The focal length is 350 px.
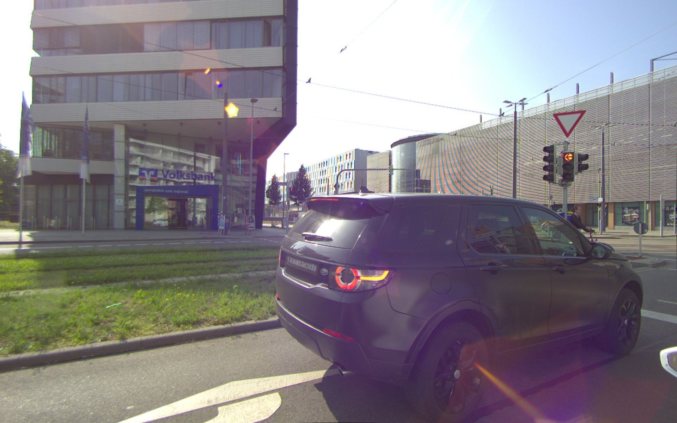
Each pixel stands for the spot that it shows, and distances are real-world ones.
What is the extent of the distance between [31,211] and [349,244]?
40165 millimetres

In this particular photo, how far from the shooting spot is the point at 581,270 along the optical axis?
3.41m

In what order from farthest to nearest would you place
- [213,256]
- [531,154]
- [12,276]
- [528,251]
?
[531,154], [213,256], [12,276], [528,251]

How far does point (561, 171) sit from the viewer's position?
984cm

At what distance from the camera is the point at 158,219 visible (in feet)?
102

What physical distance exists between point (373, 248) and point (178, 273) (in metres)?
6.77

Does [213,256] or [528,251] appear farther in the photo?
[213,256]

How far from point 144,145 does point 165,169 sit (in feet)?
8.87

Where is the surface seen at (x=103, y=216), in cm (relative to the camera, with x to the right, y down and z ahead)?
(-2095, 25, 3059)

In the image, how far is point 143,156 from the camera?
30513 mm

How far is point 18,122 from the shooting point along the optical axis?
56.5 ft

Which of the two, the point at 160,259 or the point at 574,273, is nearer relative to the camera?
the point at 574,273

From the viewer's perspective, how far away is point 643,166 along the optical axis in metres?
53.7

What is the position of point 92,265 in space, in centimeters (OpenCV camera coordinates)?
(-619, 124, 863)

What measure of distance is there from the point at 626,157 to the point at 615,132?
4262 mm

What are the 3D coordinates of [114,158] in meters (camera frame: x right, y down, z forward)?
(-18.25, -4.28, 27.89)

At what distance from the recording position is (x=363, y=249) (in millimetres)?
2325

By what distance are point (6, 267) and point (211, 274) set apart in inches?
189

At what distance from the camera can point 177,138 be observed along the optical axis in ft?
104

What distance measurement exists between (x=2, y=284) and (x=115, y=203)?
998 inches

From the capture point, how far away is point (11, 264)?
26.7 feet

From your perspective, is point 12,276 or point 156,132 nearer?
point 12,276

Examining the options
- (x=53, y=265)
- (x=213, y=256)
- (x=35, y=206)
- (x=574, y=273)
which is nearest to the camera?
(x=574, y=273)
